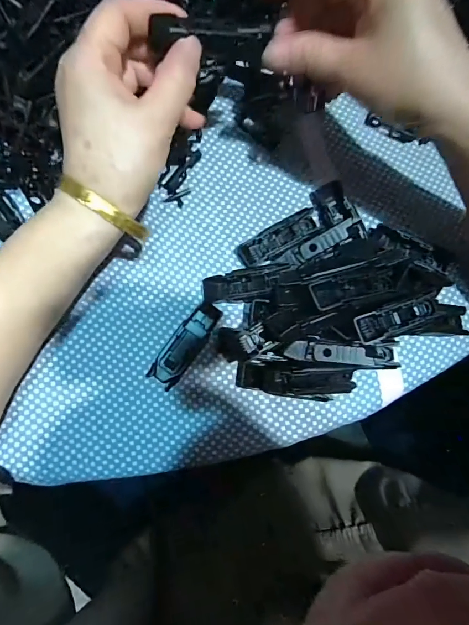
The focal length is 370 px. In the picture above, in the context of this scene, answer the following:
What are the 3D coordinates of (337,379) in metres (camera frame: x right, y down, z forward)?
(0.071, 0.046, 0.256)

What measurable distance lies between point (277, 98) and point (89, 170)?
18.9cm

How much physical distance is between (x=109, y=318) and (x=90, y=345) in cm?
2.3

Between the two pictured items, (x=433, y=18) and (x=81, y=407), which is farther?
(x=81, y=407)

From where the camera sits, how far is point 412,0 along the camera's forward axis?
0.17 meters

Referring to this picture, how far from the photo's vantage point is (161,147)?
0.642ft

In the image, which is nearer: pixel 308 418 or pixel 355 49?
pixel 355 49

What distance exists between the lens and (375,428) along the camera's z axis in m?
0.42

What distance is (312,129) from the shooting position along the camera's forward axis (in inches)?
11.91

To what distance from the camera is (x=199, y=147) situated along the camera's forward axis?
11.52 inches

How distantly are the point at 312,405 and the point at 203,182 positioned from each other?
7.41 inches

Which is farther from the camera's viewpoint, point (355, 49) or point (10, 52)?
point (10, 52)

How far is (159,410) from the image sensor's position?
26.2cm

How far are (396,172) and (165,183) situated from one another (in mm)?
187

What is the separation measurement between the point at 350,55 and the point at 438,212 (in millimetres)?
157

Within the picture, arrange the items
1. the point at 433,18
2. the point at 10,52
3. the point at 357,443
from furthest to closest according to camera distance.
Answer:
the point at 357,443 > the point at 10,52 > the point at 433,18

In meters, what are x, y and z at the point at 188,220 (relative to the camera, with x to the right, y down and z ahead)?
(-0.035, -0.070, 0.282)

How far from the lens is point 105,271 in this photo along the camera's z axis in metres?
0.27

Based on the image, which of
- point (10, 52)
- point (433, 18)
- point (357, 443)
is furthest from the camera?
point (357, 443)

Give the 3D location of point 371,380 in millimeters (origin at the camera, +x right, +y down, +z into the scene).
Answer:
(102, 50, 277)

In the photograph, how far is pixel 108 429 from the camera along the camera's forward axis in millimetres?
257

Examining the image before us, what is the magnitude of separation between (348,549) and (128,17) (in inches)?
13.64

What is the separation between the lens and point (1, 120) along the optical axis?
0.26 meters
